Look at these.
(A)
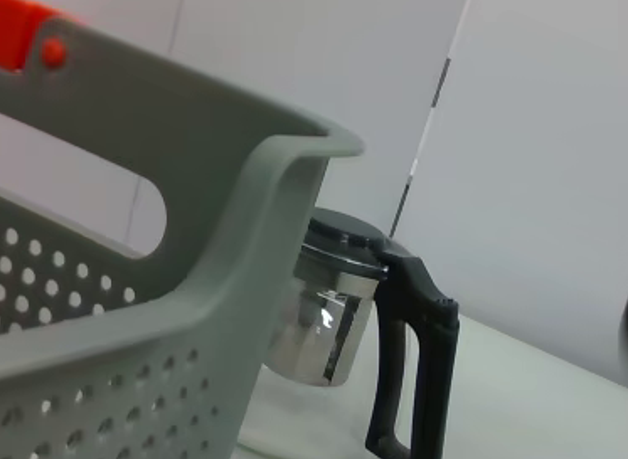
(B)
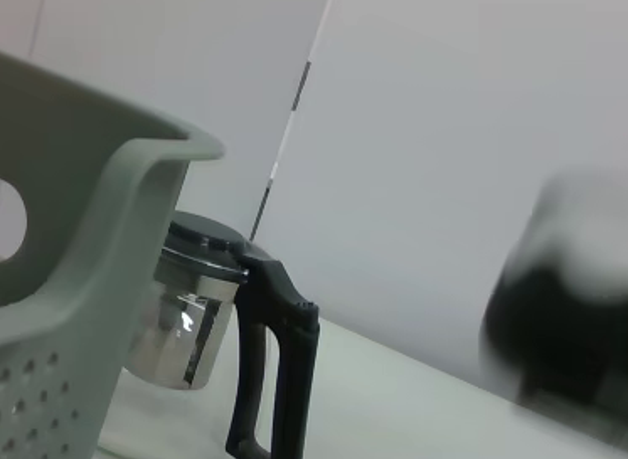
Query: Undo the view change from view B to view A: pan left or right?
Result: right
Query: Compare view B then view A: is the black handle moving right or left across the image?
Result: right
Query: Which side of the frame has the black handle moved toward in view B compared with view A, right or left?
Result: left
